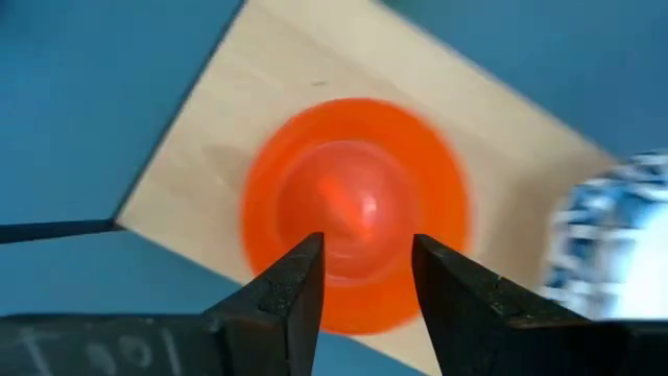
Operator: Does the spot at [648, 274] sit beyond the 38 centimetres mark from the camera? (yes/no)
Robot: no
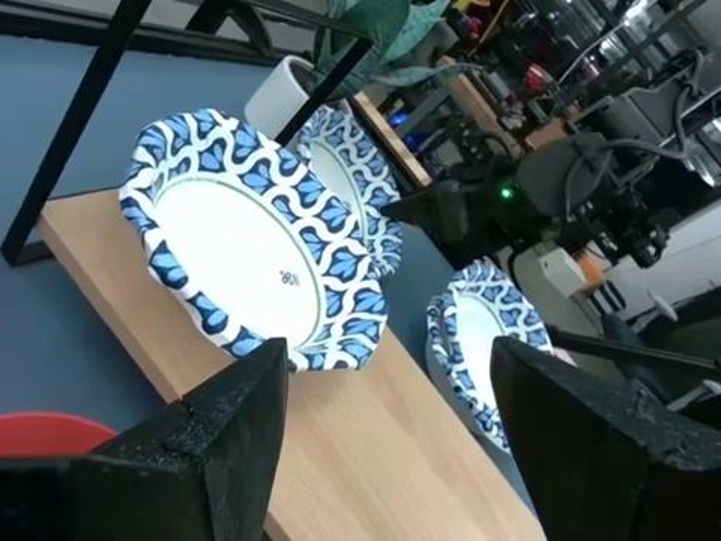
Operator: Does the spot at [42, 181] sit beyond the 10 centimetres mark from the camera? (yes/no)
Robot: yes
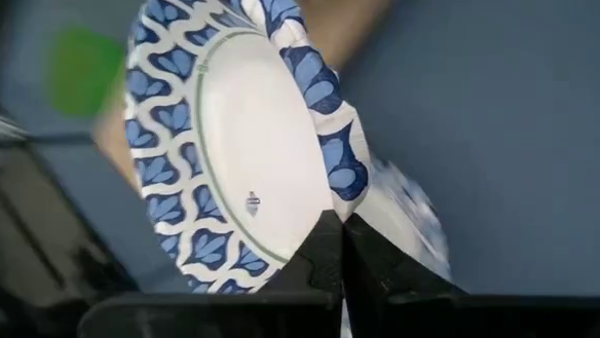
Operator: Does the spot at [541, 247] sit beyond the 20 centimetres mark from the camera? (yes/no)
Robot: yes
